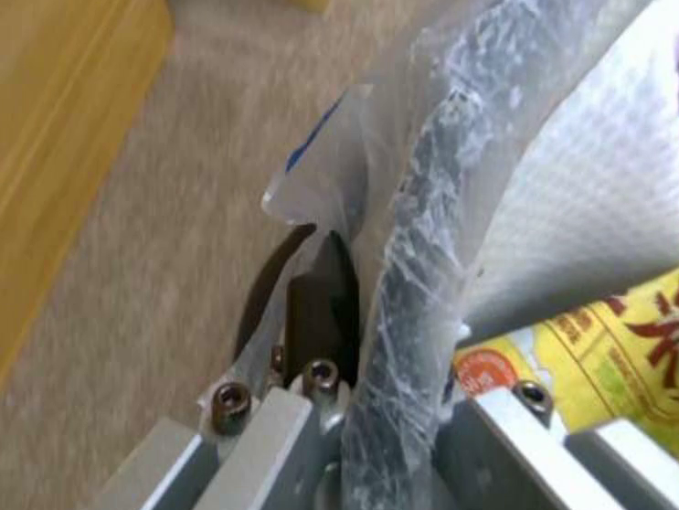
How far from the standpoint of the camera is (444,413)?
10.1cm

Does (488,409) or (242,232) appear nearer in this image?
(488,409)

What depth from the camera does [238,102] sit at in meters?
0.467

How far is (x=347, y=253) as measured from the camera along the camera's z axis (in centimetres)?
13.4

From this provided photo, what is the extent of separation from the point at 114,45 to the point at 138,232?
13.2 centimetres

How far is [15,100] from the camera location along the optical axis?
0.353 meters

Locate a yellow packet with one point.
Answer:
(646,340)

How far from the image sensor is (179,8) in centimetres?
50.2

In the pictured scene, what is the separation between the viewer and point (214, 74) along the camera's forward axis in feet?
1.561

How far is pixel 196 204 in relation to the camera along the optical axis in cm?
42.8

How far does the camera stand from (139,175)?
0.433 m

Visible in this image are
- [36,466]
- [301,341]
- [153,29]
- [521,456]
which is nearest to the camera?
[521,456]

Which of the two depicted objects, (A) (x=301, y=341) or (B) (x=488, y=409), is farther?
(A) (x=301, y=341)

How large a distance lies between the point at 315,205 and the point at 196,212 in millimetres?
305

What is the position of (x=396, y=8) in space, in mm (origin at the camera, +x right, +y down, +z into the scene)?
(63, -209, 517)

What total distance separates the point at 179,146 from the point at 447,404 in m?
0.407

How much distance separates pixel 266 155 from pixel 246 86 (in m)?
0.070

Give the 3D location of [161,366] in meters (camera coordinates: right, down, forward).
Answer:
(-0.156, 0.073, 0.377)
